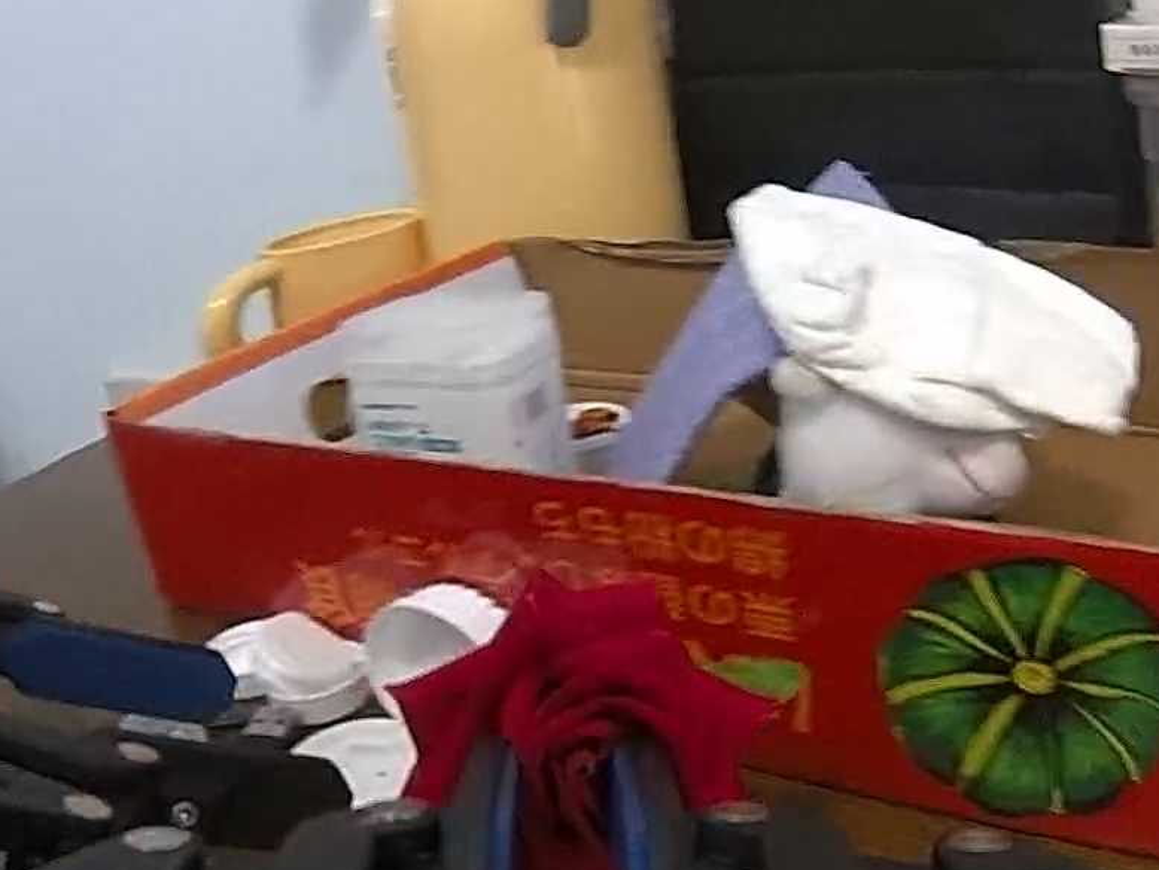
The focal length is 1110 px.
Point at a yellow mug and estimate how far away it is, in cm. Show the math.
Position in the image: (316, 268)
Edges: (203, 315), (423, 224)
Apparent size = √((423 − 203)² + (315 − 224)²) = 238 px
Real size ≈ 12.9 cm
Distance from the camera = focal length × real size / apparent size = 1110 × 12.9 / 238 = 60.2 cm
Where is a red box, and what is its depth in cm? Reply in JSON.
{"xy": [1027, 672], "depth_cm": 19.0}
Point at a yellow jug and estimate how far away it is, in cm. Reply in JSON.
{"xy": [531, 87], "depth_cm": 50.6}
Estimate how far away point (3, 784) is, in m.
0.141
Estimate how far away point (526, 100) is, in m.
0.509
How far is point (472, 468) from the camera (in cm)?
24.7
